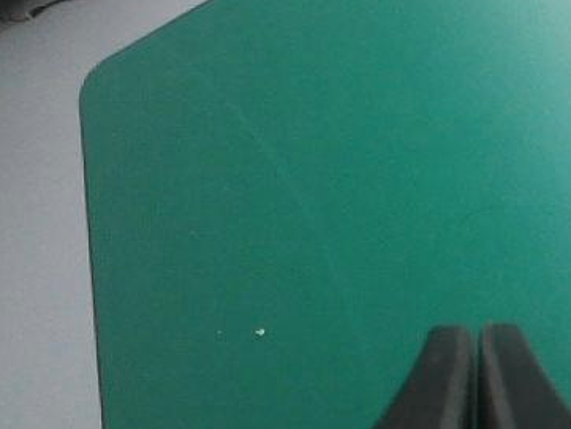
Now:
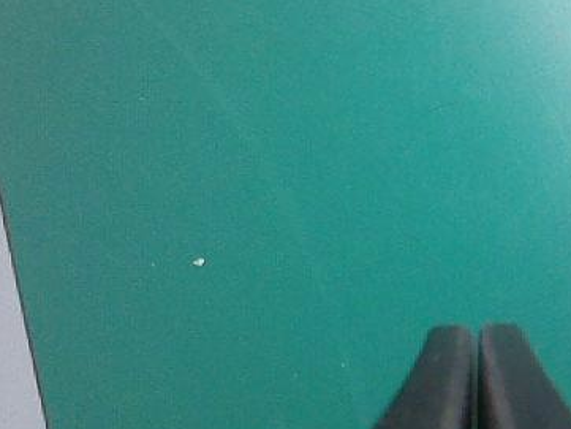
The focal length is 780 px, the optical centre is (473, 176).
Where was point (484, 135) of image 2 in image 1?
[519, 235]
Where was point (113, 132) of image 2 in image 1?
[198, 214]
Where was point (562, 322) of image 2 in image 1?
out of view
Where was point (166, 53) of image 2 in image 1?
[252, 150]
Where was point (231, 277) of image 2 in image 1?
[287, 346]
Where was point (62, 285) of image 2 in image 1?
[137, 345]
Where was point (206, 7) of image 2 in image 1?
[290, 114]
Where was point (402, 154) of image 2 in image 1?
[446, 247]
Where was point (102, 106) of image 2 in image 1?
[191, 192]
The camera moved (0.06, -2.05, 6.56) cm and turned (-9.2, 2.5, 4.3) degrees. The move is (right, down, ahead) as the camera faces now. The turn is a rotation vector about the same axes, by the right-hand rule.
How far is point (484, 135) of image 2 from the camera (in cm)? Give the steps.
In image 1: (519, 235)
Lens distortion: small
Corrected for the turn = (519, 235) rotated by (9.2, -2.5, -4.3) degrees = (484, 107)
Parallax in y = 107 - 135 = -28 px
Pixels from centre = 107 - 176 = -69 px
Depth = (focal length * move down - pixels from centre * move ahead) / parallax = (780 * (-2.05) - (-69) * 6.56) / (-28) = (-1599 - (-452.64)) / (-28) = -1146.36 / (-28) = 40.9 cm
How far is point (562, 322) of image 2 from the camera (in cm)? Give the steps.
In image 1: out of view, so can't triangulate
Depth ~ 37.2 cm
